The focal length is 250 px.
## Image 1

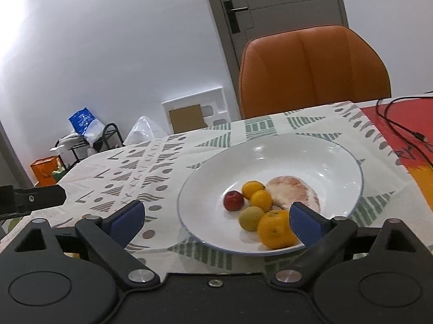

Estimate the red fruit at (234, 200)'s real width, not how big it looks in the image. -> 2.5 centimeters or so.
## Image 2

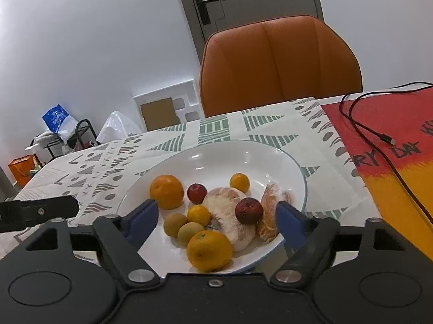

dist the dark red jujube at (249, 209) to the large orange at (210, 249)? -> Approximately 5.1 centimeters.
